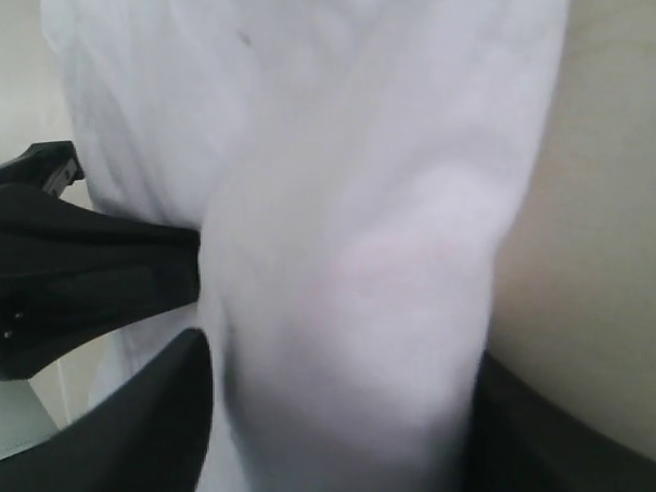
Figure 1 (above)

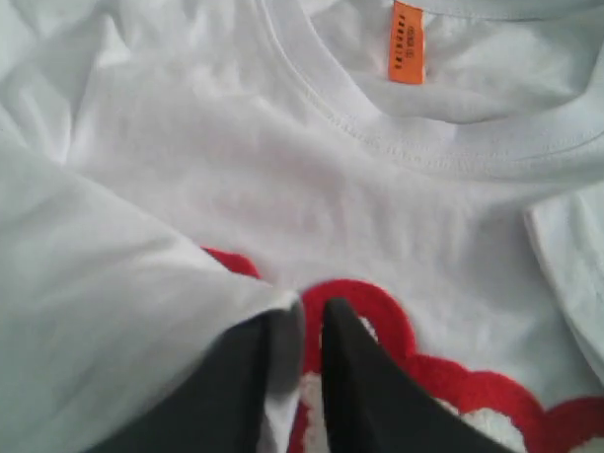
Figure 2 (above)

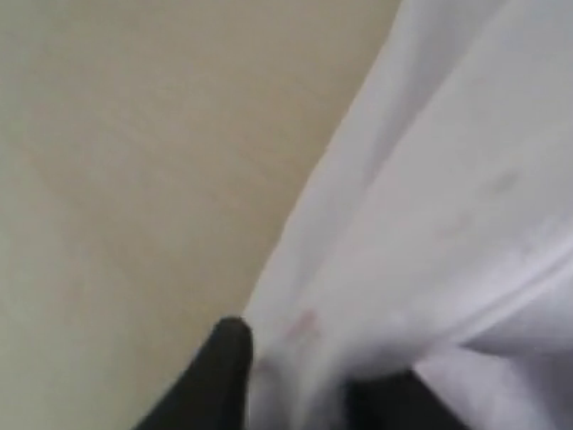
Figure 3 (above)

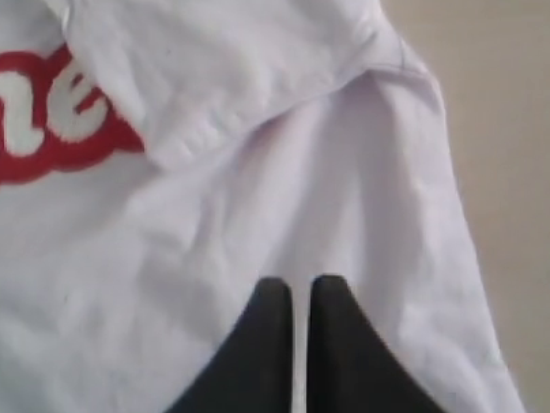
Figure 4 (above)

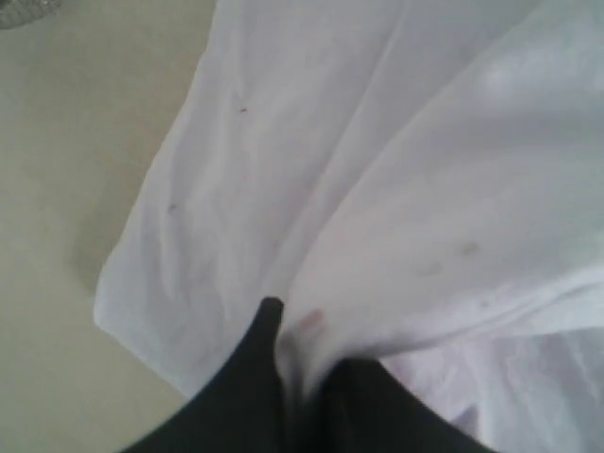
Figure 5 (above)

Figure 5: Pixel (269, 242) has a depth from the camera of 23 centimeters.
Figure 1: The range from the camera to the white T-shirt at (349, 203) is 10 centimeters.
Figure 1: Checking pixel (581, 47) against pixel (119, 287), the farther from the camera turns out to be pixel (119, 287).
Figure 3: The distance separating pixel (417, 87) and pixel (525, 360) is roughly 7 centimeters.
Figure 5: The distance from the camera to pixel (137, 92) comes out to 29 centimeters.
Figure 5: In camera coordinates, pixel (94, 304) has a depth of 27 centimeters.
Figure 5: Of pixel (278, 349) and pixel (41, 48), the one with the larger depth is pixel (41, 48).
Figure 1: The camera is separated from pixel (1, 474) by 6 centimeters.
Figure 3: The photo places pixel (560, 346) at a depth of 14 centimeters.
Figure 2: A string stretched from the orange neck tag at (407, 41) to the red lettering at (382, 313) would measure 12 centimeters.
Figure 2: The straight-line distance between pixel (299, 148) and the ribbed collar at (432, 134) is 5 centimeters.
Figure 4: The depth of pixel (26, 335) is 27 centimeters.
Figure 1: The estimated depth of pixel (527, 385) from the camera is 9 centimeters.
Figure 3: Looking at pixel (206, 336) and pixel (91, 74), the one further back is pixel (91, 74).
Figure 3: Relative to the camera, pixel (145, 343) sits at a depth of 23 centimeters.
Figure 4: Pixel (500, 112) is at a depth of 24 centimeters.
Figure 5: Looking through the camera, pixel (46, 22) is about 33 centimeters away.
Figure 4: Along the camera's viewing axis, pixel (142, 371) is 25 centimeters out.
